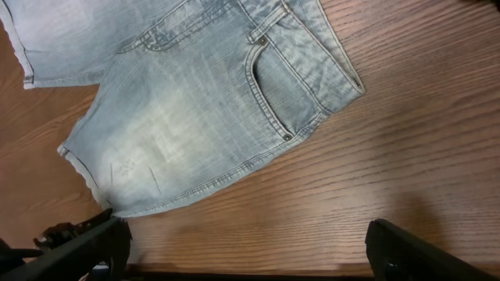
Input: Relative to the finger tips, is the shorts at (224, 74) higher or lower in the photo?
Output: The shorts at (224, 74) is higher in the photo.
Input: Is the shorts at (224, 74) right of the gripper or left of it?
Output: Left for the shorts at (224, 74).
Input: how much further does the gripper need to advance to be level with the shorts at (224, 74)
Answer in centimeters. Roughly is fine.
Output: 25 centimeters or so.
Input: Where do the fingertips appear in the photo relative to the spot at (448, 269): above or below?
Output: In the photo, the fingertips are above the spot at (448, 269).
